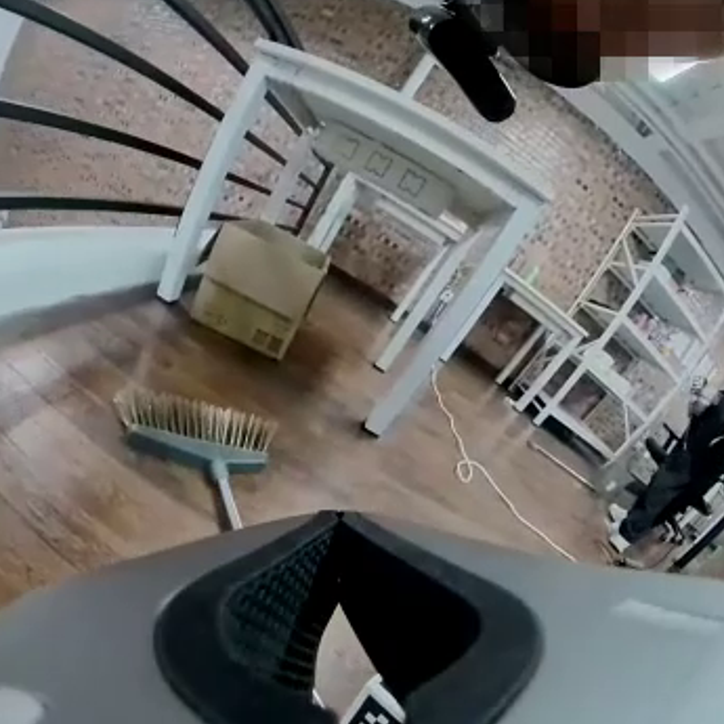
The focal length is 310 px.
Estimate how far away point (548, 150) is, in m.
1.549
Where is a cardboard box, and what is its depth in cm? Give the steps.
Position in the image: (254, 288)
Endpoints: (206, 259), (307, 310)
Size in pixels = sqrt((307 - 206)^2 + (310 - 259)^2) = 113 px
Actual size ≈ 26.8 cm
Depth = focal length * actual size / size in pixels = 310 * 26.8 / 113 = 73.5 cm
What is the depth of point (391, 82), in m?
1.587
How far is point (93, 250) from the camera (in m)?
0.574
